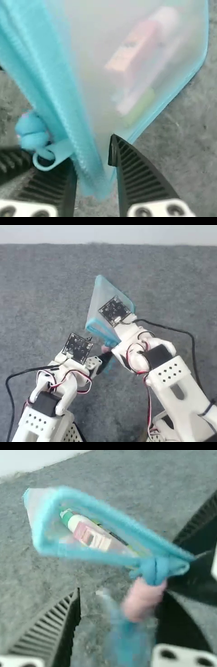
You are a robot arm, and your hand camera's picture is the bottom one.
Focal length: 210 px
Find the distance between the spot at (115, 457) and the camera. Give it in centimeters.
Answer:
41.0cm
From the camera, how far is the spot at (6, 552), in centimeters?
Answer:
28.3cm
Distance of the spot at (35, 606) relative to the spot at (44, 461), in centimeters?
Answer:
33.0cm
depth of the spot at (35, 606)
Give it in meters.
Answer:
0.229m
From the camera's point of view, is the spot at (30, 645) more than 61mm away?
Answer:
yes
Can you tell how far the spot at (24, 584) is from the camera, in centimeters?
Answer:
24.9cm
